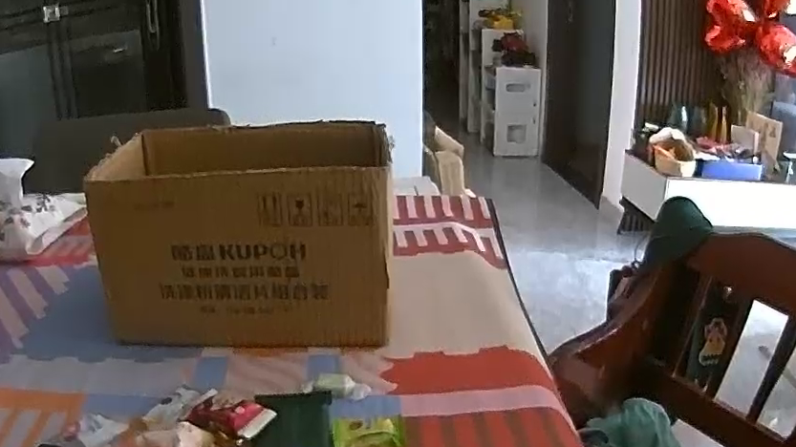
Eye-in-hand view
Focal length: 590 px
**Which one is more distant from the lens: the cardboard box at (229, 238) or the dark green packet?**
cardboard box

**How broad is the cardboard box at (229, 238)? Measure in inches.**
8.9

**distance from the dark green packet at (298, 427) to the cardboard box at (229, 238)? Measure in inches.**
5.8

